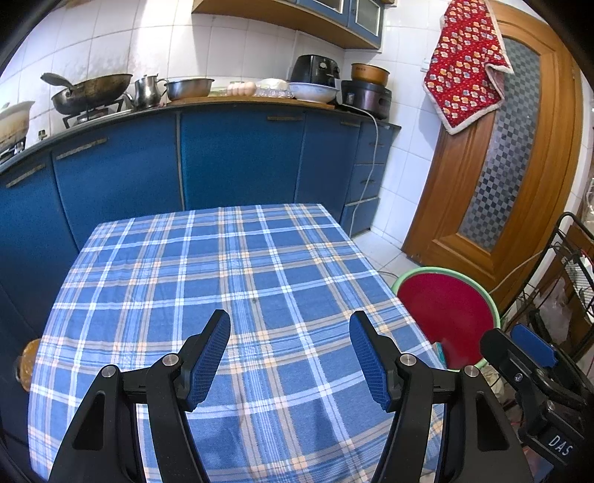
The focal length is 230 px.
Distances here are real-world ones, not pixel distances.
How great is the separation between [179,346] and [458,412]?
26.6 centimetres

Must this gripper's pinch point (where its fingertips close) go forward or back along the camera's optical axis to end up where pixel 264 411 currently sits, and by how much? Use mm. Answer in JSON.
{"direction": "forward", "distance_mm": 54}

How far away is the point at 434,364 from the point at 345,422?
0.143 meters

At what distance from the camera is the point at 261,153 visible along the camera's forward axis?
734mm

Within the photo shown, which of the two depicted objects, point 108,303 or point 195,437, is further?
point 108,303

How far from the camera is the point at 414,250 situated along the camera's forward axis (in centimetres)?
133.0

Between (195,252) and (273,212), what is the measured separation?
20.7 centimetres

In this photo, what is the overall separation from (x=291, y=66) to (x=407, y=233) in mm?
1291

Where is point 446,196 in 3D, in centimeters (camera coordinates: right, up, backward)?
(87.0, 32.2, -104.6)

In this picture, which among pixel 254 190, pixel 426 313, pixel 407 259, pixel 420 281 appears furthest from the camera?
pixel 407 259

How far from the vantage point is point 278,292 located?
317 mm

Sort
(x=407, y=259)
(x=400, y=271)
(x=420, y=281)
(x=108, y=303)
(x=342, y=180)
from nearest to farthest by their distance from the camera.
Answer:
(x=108, y=303), (x=420, y=281), (x=342, y=180), (x=400, y=271), (x=407, y=259)

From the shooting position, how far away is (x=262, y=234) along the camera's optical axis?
427 mm

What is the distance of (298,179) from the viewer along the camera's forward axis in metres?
0.912

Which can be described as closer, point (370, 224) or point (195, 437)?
point (195, 437)

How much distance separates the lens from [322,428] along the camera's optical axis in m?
0.173

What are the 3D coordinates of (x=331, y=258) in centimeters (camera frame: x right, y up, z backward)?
(6.8, -0.8, -38.9)

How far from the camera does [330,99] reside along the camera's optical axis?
31.17 inches

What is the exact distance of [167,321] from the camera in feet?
0.827

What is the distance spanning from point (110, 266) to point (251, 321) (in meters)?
0.277

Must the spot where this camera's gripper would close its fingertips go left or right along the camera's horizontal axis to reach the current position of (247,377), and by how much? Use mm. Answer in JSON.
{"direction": "left", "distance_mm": 46}

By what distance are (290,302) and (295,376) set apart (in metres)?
0.106

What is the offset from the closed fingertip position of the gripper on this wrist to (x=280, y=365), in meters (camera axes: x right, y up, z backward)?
(-0.012, -0.086, -0.097)

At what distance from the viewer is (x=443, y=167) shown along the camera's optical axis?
0.994 meters

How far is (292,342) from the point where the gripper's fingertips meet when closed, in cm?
14.1

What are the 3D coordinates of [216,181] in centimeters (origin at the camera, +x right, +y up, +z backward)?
(-24.4, 23.2, -68.3)

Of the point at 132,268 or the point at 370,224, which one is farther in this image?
the point at 370,224
